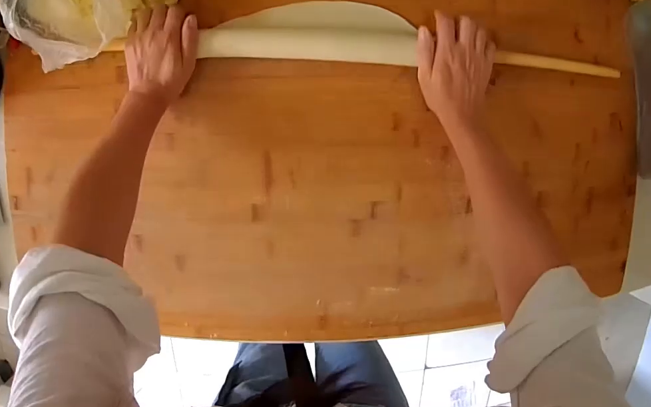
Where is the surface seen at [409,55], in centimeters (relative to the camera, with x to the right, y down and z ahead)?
(10.5, -17.7, 46.8)

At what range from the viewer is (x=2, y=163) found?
1.549ft

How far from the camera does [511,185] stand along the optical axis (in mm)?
379

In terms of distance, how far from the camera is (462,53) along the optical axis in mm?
426

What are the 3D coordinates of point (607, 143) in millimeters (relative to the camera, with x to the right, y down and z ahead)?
(434, -74, 513)

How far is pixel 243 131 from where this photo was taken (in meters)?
0.486

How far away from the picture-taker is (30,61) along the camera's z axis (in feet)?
1.444

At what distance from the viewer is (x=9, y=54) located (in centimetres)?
44.3

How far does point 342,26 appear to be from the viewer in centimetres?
45.9

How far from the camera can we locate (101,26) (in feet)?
1.231

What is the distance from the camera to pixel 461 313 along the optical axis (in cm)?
52.7
